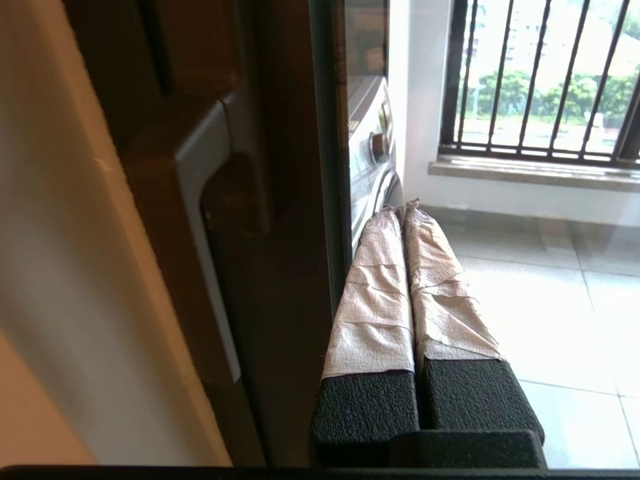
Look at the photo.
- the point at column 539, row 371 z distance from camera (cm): 135.0
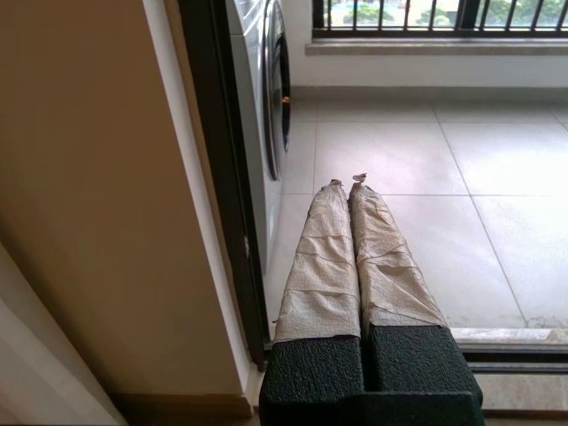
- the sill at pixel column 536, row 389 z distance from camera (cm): 88.7
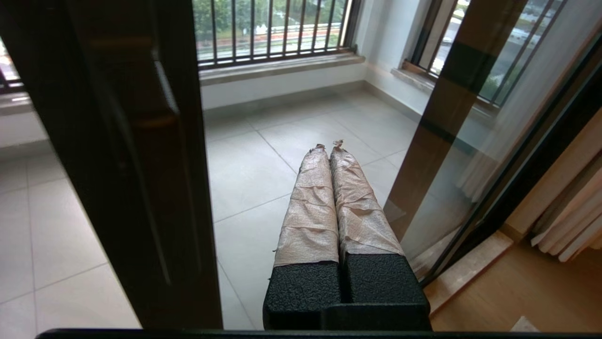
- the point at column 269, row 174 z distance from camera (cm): 175.8
